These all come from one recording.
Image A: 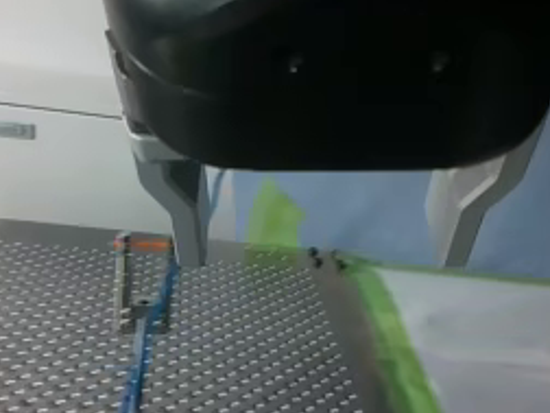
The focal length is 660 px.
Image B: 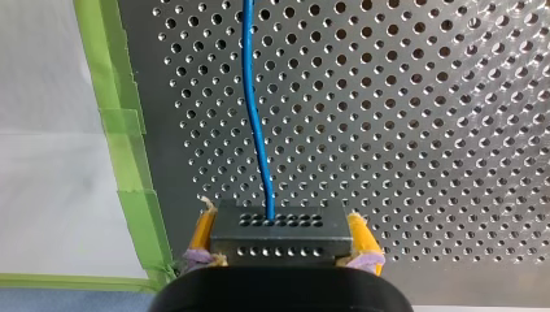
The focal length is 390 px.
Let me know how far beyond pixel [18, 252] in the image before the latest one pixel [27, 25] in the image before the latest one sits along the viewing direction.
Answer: About 0.575 m.
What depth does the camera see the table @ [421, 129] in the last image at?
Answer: Its depth is about 0.345 m.
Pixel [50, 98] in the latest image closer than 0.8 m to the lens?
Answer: Yes.
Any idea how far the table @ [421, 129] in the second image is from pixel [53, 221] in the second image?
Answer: I'd say 0.420 m.
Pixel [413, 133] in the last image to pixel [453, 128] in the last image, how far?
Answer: Straight line: 0.032 m.
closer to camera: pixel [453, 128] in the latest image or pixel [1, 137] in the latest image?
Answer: Pixel [453, 128] in the latest image is nearer.
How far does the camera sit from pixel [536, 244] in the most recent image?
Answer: It's 0.384 m away.
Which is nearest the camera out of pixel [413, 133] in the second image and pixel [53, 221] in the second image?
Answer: Going with pixel [413, 133] in the second image.
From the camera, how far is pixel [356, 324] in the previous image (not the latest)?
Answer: It's 0.667 m away.
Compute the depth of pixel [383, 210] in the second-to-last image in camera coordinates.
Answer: 1.039 m, roughly.
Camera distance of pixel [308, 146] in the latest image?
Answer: Depth: 0.368 m.
